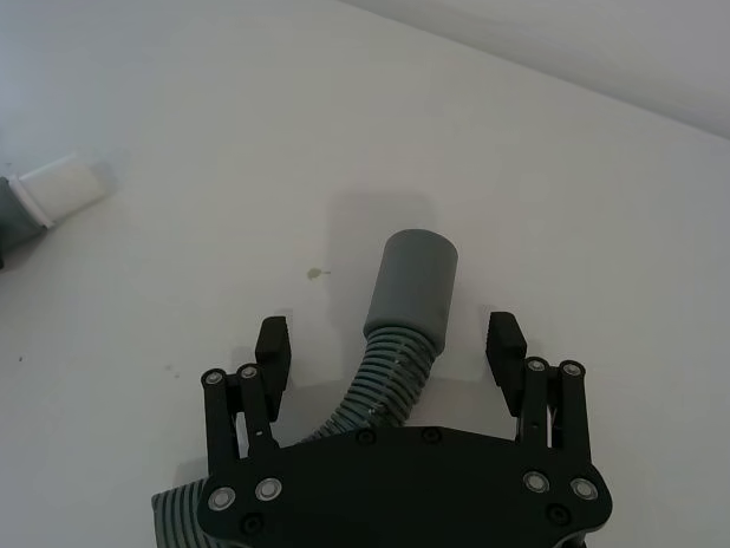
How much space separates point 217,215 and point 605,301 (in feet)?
0.559

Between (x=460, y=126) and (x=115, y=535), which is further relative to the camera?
(x=460, y=126)

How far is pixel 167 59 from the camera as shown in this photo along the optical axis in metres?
0.272

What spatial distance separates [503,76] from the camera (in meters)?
0.267

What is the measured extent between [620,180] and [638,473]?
0.450 feet

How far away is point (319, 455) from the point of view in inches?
4.41

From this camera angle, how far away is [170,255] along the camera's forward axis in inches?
7.88

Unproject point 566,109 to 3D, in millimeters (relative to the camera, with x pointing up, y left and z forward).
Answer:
(91, -111, 254)

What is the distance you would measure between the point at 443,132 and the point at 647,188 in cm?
10.3

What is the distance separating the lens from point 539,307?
0.188 m

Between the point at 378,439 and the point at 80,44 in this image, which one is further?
the point at 80,44

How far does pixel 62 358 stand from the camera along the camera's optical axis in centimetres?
17.5

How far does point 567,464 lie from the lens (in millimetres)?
107

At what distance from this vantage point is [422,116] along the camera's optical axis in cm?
24.6

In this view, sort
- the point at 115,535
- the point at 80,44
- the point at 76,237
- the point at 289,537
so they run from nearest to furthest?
the point at 289,537, the point at 115,535, the point at 76,237, the point at 80,44

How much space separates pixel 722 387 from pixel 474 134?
15.4cm

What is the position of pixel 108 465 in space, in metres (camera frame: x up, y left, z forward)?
(-0.065, 0.086, 0.155)

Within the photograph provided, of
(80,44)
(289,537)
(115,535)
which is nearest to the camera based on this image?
(289,537)

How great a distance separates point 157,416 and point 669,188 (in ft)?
0.816

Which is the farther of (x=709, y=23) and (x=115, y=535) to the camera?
(x=709, y=23)

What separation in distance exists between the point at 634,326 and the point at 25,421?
230 millimetres

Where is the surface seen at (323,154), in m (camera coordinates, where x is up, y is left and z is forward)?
(0.059, 0.021, 0.230)

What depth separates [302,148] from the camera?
23.2 cm
